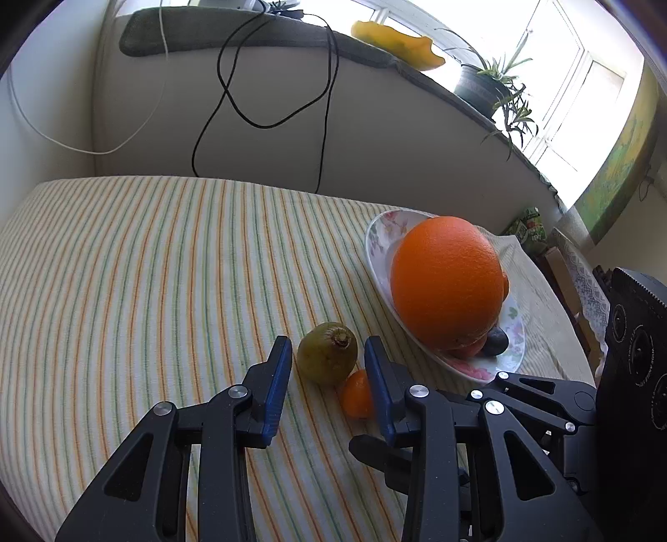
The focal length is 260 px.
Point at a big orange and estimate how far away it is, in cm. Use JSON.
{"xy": [448, 292], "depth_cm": 10.6}
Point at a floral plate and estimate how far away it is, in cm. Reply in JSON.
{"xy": [390, 226], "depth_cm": 21.8}
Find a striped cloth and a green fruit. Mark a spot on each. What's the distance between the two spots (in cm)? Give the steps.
Striped cloth: at (142, 290), depth ≈ 12.6 cm
Green fruit: at (327, 352), depth ≈ 12.1 cm
Offset in the image plane ≈ 11.7 cm
Depth offset = 12.6 - 12.1 = 0.5 cm
Straight-line distance = √(offset in the image plane² + depth offset²) = √(11.7² + 0.5²) = 11.7 cm
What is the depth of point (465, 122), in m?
0.412
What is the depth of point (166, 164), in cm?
33.1
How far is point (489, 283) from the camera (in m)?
0.104
